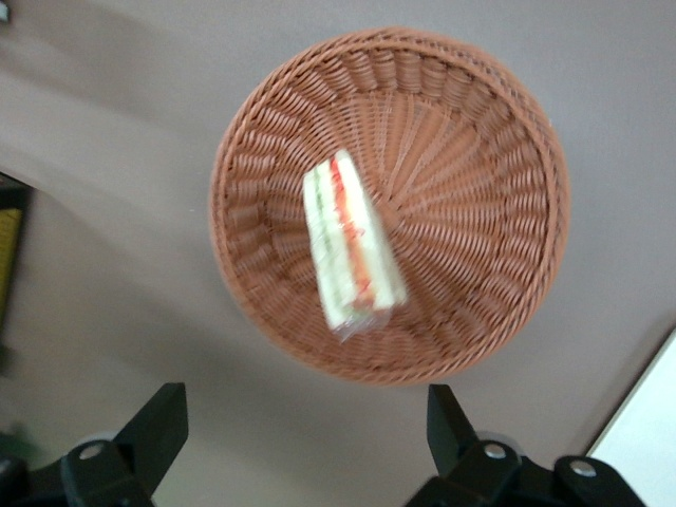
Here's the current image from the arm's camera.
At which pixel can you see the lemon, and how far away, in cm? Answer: This image doesn't seem to have a lemon in it.
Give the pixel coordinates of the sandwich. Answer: 350,249
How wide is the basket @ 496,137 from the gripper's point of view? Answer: Maybe 28.9 cm.
